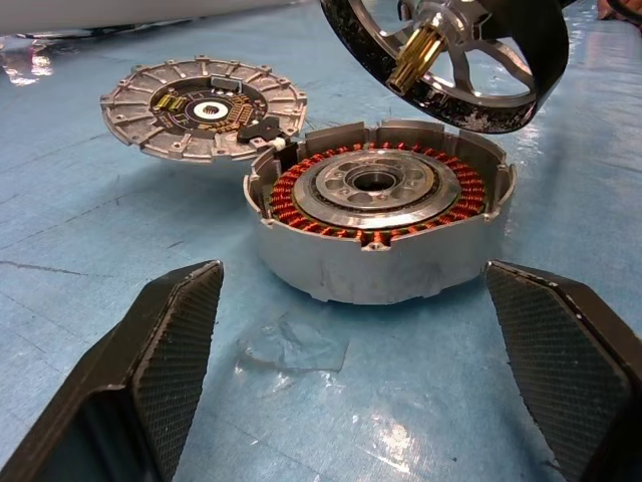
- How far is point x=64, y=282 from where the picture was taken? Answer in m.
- Maybe 0.147 meters.
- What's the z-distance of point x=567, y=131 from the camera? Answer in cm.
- About 25.5 centimeters from the camera.
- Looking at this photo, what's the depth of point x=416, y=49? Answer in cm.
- I'd say 13.0 centimeters.
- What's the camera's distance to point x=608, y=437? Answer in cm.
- 6.1 centimeters or so.
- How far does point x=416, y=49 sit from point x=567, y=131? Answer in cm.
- roughly 18.0 centimeters
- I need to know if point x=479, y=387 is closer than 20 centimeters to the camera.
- yep
